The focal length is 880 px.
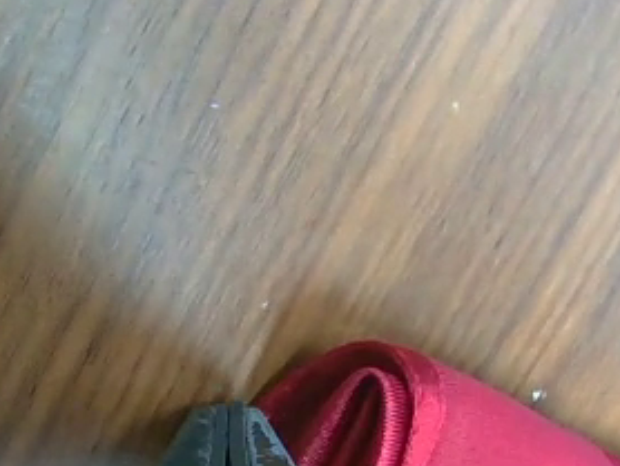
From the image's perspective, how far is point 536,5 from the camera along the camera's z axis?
158mm

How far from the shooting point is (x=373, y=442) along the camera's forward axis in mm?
137

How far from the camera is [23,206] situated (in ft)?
0.396

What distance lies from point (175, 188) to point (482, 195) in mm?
61

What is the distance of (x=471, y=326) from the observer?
0.175m

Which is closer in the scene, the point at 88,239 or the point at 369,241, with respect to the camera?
the point at 88,239

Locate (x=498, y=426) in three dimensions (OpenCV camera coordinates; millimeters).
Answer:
(34, 35, 160)

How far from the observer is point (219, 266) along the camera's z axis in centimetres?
14.0

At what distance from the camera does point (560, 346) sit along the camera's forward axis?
0.191 metres

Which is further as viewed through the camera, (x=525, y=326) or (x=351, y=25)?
(x=525, y=326)

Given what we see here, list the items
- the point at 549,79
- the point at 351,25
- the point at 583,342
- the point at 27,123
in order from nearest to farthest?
the point at 27,123, the point at 351,25, the point at 549,79, the point at 583,342

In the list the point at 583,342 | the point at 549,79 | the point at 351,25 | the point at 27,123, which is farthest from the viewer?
the point at 583,342

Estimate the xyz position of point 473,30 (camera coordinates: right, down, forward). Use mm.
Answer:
(27, -33, 153)

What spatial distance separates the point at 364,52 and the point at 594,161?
0.060 metres

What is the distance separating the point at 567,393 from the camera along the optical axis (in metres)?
0.198

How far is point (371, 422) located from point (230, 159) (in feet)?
0.153

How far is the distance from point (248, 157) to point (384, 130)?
25 millimetres

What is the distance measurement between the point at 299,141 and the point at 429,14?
30 mm

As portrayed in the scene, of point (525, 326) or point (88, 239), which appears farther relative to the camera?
point (525, 326)

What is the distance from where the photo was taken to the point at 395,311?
0.536ft

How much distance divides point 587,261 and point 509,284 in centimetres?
2.1

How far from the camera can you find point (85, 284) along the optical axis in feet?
0.423

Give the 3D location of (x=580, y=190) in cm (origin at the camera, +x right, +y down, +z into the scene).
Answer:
(5.3, -0.8, 17.9)
